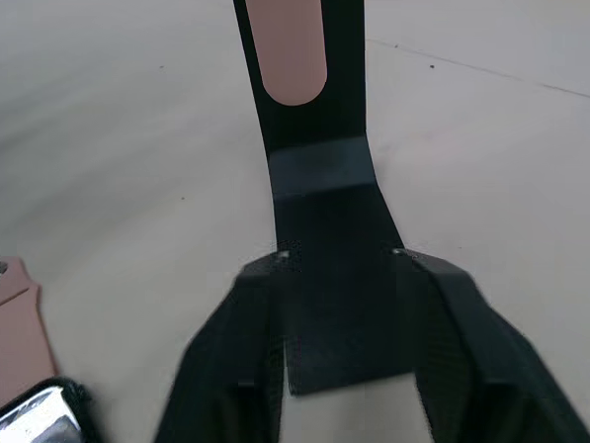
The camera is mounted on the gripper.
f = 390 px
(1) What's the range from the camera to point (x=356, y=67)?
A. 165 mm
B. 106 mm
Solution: A.
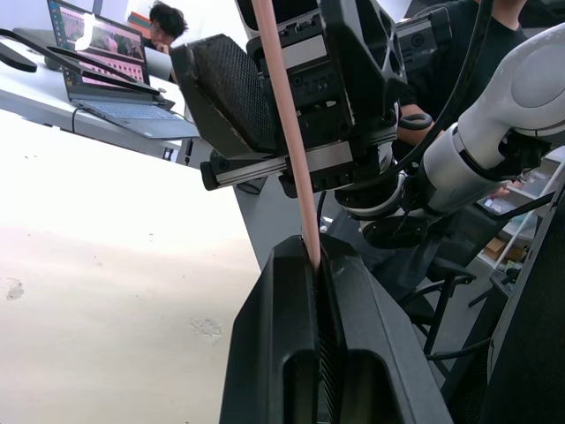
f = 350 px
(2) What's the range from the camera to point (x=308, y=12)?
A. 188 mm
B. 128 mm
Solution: B.
